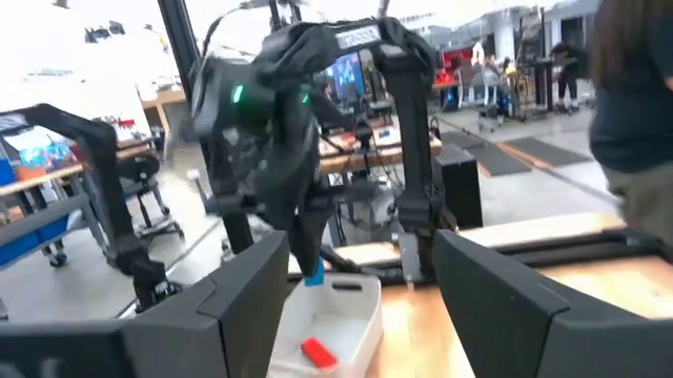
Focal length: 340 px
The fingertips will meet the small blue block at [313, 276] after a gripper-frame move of 1.5 inches left, 8.0 inches down and 10.4 inches forward.
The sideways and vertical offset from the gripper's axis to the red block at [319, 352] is 1.4 inches left and 13.6 inches down.
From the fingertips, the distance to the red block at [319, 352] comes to 17.6 inches.
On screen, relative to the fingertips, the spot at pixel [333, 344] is lower.
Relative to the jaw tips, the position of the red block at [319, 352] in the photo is lower.
